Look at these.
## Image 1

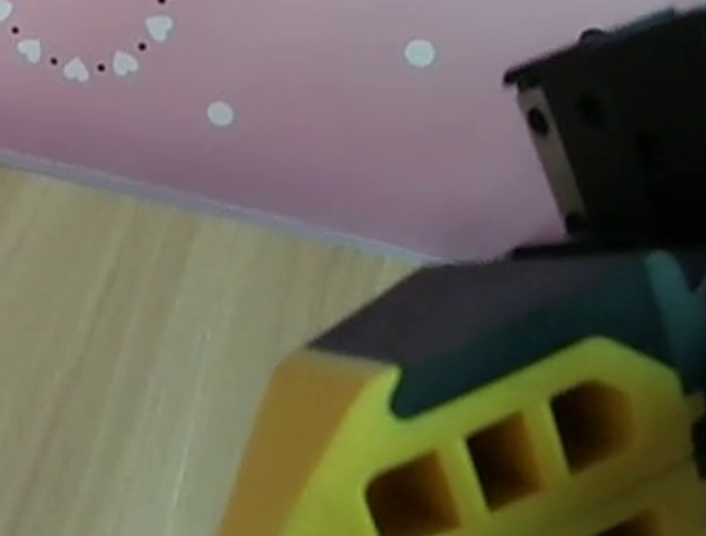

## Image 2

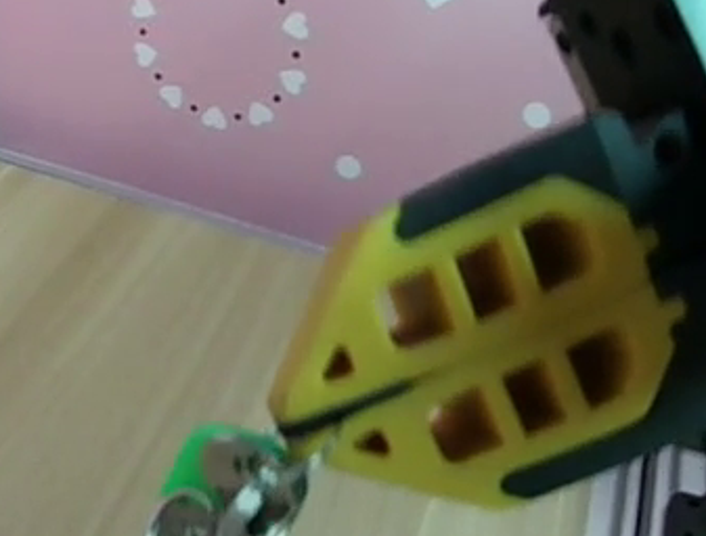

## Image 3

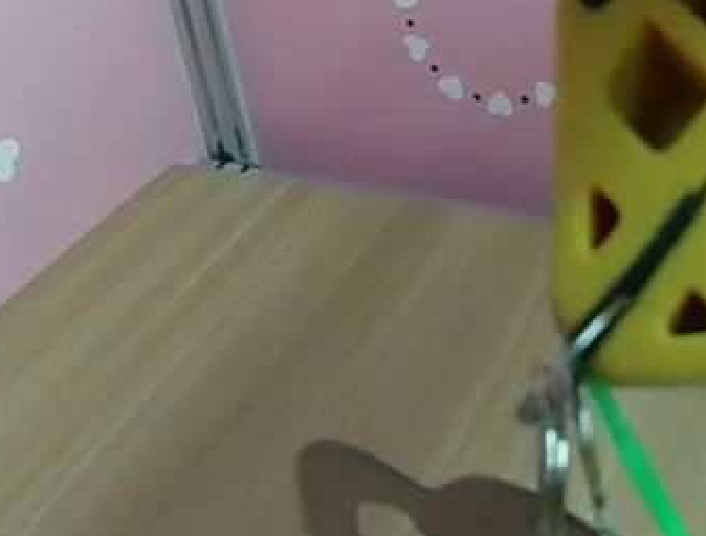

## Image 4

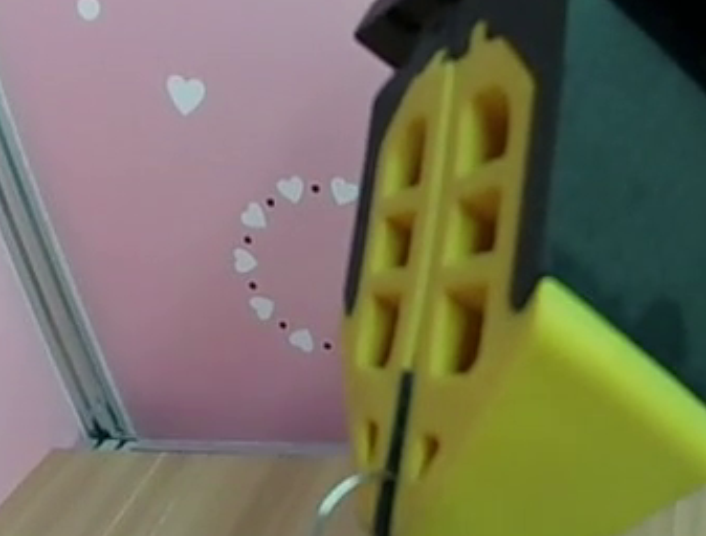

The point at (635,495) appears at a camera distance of 92 millimetres.
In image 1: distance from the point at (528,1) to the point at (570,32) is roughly 41 millimetres
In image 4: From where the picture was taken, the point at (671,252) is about 89 millimetres away.
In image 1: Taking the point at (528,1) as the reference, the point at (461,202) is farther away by 118 millimetres.
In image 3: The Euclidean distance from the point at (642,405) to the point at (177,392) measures 295 millimetres.
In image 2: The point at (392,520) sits 530 millimetres from the camera.
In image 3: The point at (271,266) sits 675 millimetres from the camera.
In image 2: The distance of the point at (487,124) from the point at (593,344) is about 602 millimetres.
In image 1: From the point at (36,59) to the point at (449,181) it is 369 millimetres.
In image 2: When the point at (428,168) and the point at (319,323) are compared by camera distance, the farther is the point at (428,168).
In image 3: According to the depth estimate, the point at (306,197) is 750 millimetres from the camera.
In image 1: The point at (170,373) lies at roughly 558 millimetres from the camera.
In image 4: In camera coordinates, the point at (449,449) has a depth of 93 millimetres.
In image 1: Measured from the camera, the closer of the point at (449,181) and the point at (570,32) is the point at (570,32).
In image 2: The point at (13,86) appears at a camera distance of 836 millimetres.
